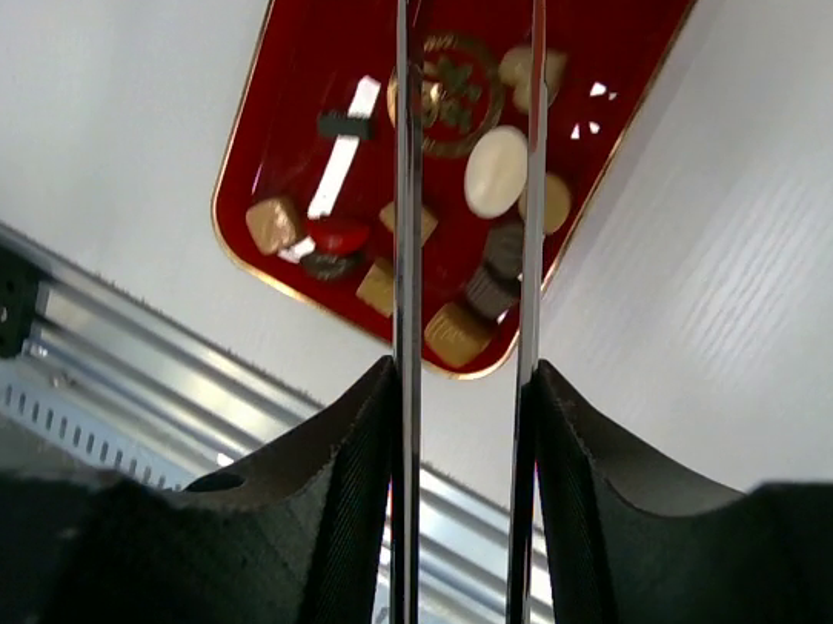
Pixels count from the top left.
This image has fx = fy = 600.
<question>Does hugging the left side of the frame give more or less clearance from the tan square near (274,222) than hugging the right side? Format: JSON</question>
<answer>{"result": "less"}</answer>
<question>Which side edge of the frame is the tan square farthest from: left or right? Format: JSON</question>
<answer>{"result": "right"}</answer>
